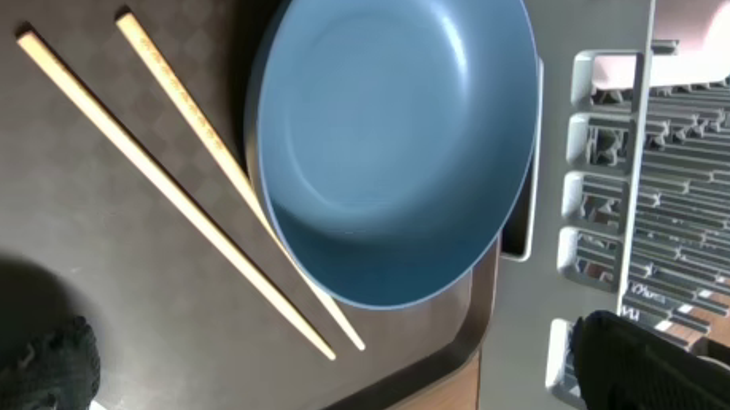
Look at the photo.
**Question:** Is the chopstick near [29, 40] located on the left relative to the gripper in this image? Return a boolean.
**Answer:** True

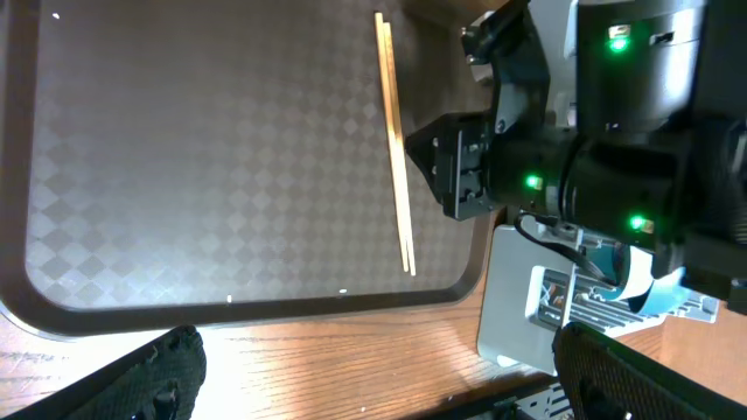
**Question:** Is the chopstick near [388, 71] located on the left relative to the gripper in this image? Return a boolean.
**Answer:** False

